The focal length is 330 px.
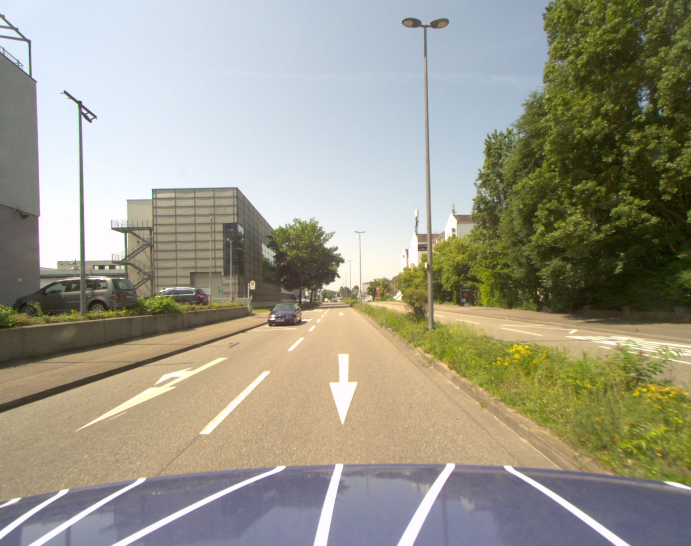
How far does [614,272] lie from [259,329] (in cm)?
1893

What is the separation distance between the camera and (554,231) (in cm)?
1679

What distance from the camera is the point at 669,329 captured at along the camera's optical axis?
14.1 metres

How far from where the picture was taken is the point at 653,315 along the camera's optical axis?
679 inches

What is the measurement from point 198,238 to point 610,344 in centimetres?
4179

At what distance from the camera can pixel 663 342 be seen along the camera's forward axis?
37.9ft

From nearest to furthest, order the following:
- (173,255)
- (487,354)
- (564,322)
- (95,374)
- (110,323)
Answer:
1. (487,354)
2. (95,374)
3. (110,323)
4. (564,322)
5. (173,255)

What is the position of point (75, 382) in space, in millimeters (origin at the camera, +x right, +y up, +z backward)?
(-5614, -2273, -6561)

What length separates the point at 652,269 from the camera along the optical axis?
17.6 meters

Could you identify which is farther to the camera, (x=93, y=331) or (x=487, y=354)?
(x=93, y=331)

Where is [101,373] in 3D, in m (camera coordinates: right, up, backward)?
(-5.63, -2.33, -7.30)

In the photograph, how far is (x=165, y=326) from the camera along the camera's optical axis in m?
14.8

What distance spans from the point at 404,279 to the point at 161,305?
59.8 metres

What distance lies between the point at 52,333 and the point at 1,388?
3.18 m

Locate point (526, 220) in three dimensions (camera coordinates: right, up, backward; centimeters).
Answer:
(1115, 313, -2098)

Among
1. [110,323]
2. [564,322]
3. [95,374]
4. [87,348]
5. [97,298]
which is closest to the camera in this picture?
[95,374]

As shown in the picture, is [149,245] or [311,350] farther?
[149,245]

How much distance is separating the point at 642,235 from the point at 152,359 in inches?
825

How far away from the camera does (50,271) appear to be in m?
49.0

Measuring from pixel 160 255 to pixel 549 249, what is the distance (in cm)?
4147

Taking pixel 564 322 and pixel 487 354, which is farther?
pixel 564 322

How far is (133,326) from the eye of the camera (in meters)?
12.4

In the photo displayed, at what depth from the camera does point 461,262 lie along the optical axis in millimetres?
41153
